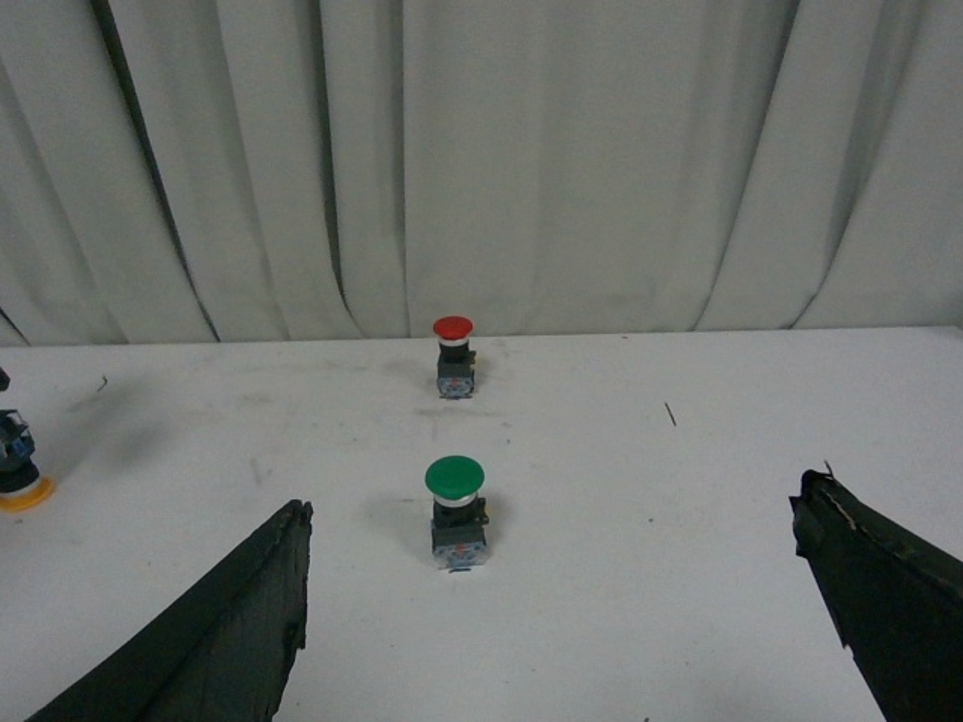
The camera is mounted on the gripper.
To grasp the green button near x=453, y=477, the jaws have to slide left.
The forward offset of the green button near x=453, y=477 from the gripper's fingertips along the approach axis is 221 millimeters.
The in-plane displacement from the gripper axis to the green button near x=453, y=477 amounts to 27 millimeters to the left and 182 millimeters down.
